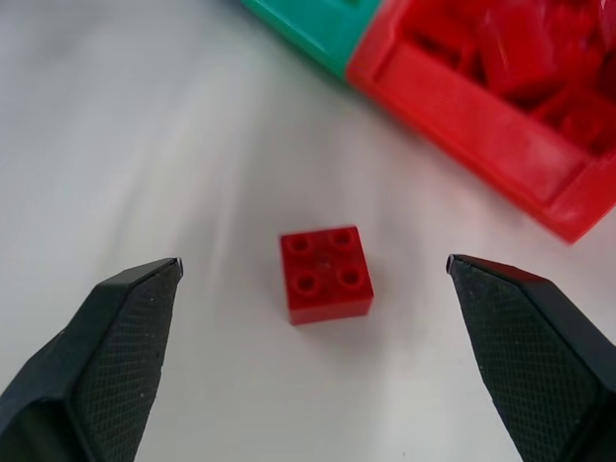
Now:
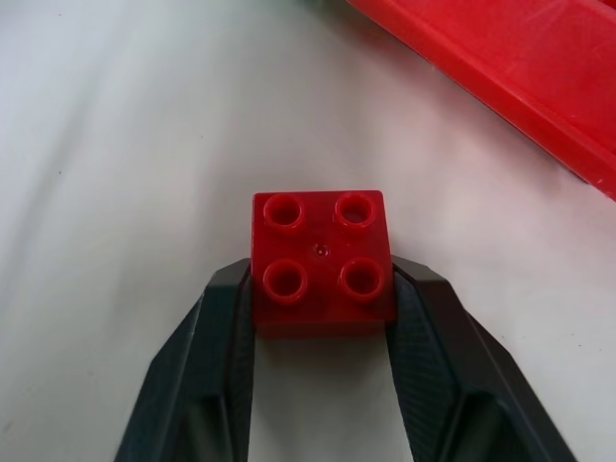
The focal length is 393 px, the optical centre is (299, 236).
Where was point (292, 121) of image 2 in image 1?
[338, 179]
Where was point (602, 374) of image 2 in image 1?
hidden
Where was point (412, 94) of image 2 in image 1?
[420, 160]
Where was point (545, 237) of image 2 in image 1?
[514, 258]
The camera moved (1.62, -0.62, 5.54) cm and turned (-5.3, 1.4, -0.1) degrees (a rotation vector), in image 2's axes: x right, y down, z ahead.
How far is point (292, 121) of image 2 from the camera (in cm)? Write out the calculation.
Same point in image 1: (338, 179)
Lens distortion: small
Without the rotation = (338, 179) rotated by (5.3, -1.4, 0.1) degrees = (329, 141)
Parallax in x = 329 - 292 = 37 px
Pixels from centre = 329 - 299 = 30 px
Depth = (focal length * move right - pixels from centre * move ahead) / parallax = (393 * 1.62 - 30 * 5.54) / 37 = (636.66 - 166.2) / 37 = 470.46 / 37 = 12.7 cm
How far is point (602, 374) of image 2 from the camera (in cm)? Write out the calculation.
Same point in image 1: hidden, so can't triangulate
Estimated depth ~ 9.8 cm
